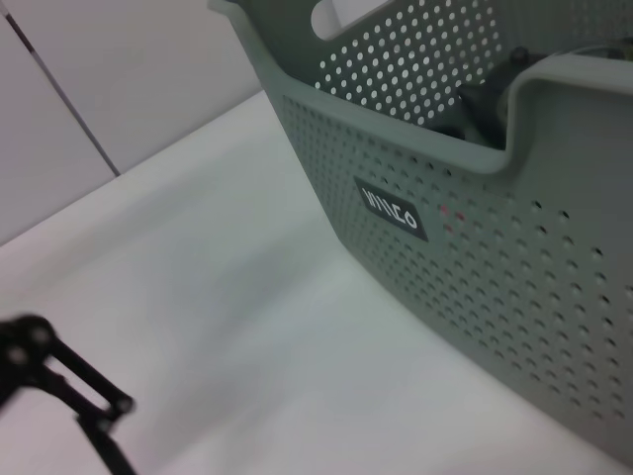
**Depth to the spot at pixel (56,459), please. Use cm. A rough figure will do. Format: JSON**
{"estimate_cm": 40}

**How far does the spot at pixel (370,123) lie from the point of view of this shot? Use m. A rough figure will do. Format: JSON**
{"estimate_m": 0.24}

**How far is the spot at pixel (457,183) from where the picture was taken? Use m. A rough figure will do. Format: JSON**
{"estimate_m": 0.22}

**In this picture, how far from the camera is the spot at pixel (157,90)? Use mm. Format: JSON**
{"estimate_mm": 724}

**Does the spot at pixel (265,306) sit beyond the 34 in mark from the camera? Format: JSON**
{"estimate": false}

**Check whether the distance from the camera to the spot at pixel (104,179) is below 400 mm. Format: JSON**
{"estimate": false}

